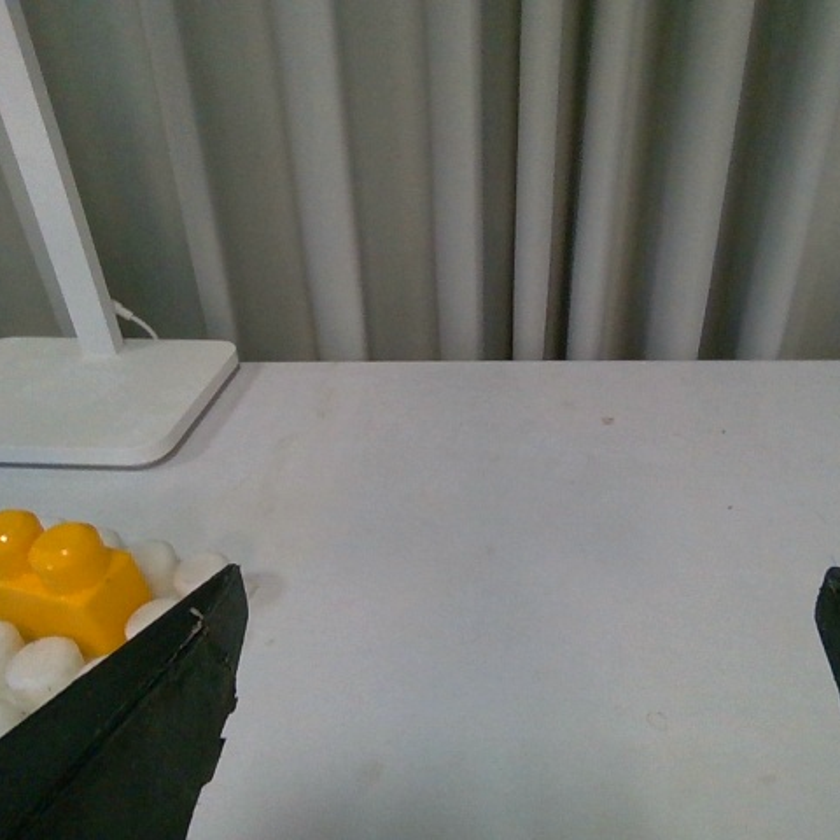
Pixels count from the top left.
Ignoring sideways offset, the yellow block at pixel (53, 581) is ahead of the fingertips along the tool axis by 0.117 meters.
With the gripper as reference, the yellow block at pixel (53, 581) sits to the left.
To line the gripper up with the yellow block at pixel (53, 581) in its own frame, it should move 0.159 meters left and 0.108 meters down.
